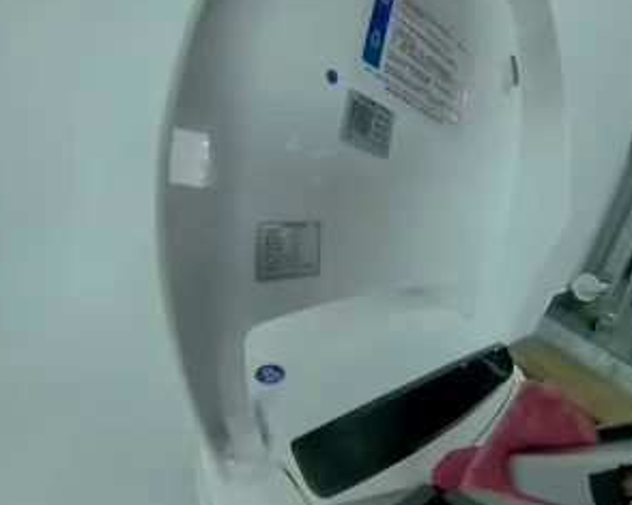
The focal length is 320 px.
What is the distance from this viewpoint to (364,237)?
26.2 cm

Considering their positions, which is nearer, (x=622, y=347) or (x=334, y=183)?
(x=334, y=183)

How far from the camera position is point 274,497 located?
171 mm

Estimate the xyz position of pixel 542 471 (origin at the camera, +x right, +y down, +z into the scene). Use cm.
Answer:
(11.3, 11.4, 11.5)

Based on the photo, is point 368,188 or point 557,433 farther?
point 368,188

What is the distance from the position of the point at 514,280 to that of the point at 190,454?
51.0cm

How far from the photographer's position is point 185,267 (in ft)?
0.606

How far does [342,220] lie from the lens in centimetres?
24.8

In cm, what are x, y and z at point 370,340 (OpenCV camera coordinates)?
(4.7, 7.9, 28.7)

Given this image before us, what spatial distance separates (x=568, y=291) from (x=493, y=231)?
1.246m

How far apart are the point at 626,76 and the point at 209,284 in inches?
51.10

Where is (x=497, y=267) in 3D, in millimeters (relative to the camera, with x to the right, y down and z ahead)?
(236, 12, 385)

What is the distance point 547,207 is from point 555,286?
0.989m

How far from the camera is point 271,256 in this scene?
0.219 m

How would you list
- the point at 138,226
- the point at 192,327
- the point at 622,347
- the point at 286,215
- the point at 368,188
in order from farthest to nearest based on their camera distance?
the point at 622,347 → the point at 138,226 → the point at 368,188 → the point at 286,215 → the point at 192,327

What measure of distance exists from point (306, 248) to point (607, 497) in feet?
0.765

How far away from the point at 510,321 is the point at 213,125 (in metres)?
0.397

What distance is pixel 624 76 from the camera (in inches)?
27.81

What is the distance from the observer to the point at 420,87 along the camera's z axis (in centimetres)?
27.3

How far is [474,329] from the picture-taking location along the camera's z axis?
0.369m

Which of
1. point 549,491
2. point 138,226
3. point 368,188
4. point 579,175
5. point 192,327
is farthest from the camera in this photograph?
point 579,175

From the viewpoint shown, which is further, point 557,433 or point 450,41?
point 450,41

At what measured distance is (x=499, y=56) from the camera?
32.4cm
